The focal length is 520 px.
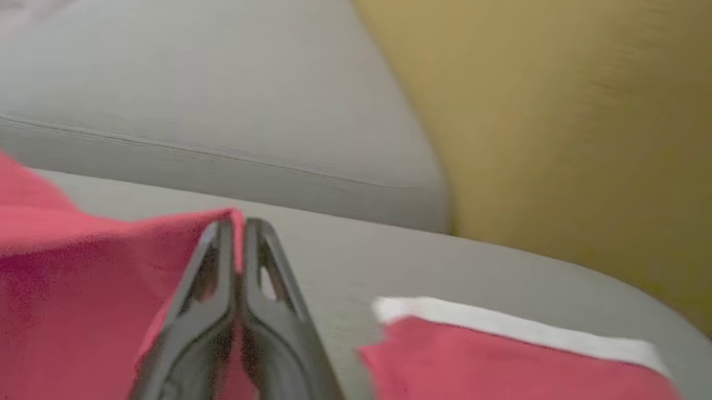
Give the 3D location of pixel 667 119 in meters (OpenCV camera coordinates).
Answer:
(0.254, -0.068, 0.493)

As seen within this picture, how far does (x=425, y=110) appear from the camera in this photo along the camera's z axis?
760 mm

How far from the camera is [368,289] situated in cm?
32.7

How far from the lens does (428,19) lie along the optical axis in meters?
0.841

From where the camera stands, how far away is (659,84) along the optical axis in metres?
0.479

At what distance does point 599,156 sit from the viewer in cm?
51.5

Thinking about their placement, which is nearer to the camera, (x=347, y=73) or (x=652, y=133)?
(x=652, y=133)

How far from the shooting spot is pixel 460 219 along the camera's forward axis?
24.32 inches

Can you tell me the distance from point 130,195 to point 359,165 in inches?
10.24

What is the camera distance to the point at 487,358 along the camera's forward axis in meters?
0.244

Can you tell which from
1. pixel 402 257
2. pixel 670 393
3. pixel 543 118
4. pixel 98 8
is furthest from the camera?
pixel 98 8

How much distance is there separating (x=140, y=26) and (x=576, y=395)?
0.637m

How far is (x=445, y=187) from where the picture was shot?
2.021 feet

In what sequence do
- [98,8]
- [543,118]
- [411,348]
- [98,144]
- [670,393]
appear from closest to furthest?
[411,348], [670,393], [98,144], [543,118], [98,8]

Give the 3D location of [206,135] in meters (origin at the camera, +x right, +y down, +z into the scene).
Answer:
(-0.149, -0.066, 0.502)

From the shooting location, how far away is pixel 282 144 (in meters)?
0.527

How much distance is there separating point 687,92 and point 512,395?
359 millimetres

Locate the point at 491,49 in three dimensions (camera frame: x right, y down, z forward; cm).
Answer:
(15.0, -17.2, 63.3)

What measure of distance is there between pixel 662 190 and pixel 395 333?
39.1 cm

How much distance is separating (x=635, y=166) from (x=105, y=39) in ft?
1.893

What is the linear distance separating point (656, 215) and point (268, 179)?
0.360 meters

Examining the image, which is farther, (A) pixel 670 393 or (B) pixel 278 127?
(B) pixel 278 127
